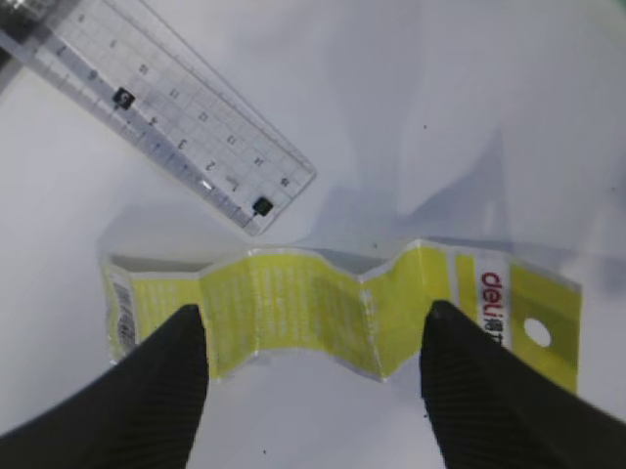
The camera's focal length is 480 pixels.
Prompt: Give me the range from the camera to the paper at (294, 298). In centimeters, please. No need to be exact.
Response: 15 centimeters

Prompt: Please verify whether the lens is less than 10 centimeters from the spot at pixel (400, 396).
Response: No

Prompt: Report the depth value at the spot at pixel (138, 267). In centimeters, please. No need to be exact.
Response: 16 centimeters

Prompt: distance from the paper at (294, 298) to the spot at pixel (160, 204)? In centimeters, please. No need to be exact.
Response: 5 centimeters

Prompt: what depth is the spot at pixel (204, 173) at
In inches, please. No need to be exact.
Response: 6 inches

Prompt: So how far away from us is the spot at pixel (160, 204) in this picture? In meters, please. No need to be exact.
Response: 0.15 meters

